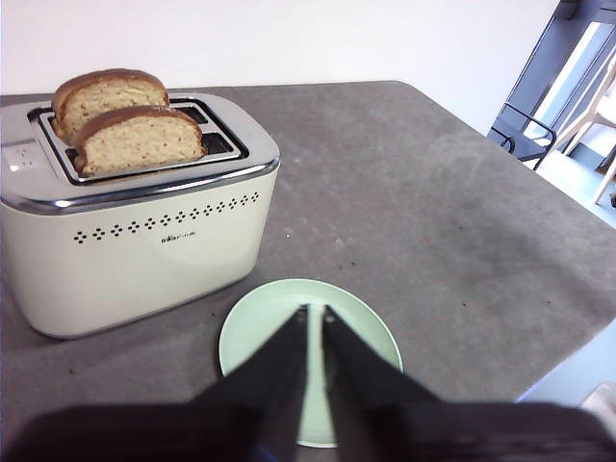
Question: What's the range from the camera to the plate?
Answer: 49.5 cm.

Question: which is deeper the point at (423, 80) or the point at (324, 146)
Answer: The point at (423, 80).

Question: Find any bread and give the pixel.
Answer: (138, 141)

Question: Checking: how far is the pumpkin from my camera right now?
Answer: Not in frame.

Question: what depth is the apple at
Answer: Apple not found.

